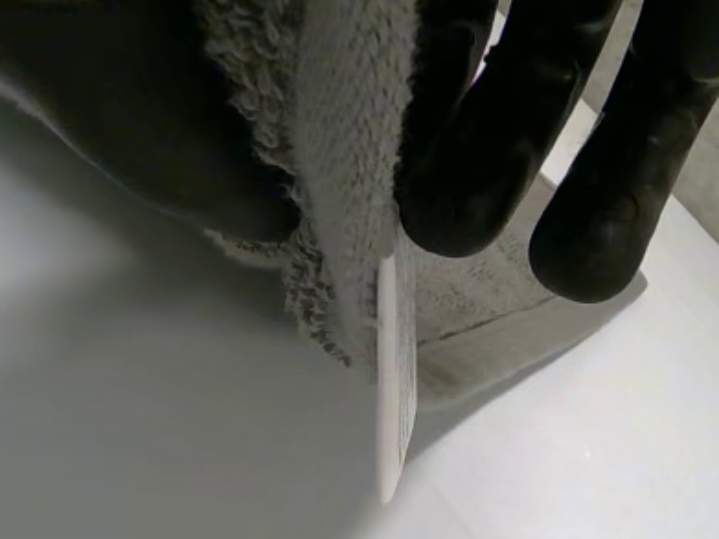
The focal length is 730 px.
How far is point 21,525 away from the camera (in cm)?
12.7

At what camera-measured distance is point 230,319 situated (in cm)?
19.1

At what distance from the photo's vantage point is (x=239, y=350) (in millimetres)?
185

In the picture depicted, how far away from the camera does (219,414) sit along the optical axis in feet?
0.550

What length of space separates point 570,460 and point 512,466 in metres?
0.034

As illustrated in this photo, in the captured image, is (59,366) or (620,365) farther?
(620,365)

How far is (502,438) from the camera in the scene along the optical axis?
23.0 centimetres

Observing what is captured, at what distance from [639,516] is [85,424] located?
0.632 ft

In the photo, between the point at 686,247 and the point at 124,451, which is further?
the point at 686,247

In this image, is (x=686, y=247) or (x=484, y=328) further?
(x=686, y=247)

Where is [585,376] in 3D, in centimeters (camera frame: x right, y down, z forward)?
(9.2, 4.4, 29.4)

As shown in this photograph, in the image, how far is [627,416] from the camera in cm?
29.3

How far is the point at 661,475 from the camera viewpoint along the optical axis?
278 millimetres

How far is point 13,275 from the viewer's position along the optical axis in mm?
161

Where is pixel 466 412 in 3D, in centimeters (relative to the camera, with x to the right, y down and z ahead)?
(3.4, 4.5, 22.8)

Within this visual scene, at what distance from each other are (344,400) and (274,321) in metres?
0.029
